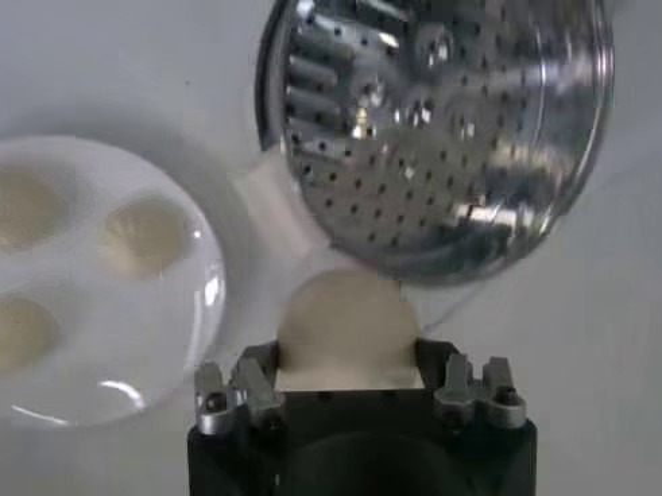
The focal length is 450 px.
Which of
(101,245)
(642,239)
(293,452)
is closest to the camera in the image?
(293,452)

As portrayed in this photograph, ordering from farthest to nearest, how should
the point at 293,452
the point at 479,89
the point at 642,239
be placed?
the point at 642,239 → the point at 479,89 → the point at 293,452

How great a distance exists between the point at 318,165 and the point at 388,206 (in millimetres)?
80

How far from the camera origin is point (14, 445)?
50.4cm

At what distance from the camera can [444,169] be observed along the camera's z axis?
16.84 inches

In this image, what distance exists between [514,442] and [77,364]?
50.5cm

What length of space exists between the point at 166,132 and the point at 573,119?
1.343ft

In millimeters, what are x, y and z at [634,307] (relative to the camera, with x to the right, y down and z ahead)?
(536, 106, 769)

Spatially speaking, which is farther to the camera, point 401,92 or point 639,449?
point 639,449

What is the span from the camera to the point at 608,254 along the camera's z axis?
724 mm

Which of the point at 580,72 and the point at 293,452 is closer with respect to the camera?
the point at 293,452

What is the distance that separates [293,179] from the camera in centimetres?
32.8

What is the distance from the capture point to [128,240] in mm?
482

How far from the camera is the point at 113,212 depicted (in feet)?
1.560

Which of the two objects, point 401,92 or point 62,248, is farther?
point 62,248

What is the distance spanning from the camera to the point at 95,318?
0.498 m

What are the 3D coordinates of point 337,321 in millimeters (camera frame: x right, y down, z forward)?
(4, 40, 239)

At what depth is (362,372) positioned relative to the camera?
0.771 ft

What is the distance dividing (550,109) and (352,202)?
0.219 metres

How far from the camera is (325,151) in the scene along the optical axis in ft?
1.271

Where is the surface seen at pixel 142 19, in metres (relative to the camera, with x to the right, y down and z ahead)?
(-0.190, -0.230, 0.450)

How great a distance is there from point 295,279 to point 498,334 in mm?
341

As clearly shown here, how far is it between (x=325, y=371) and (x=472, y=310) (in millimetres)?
476
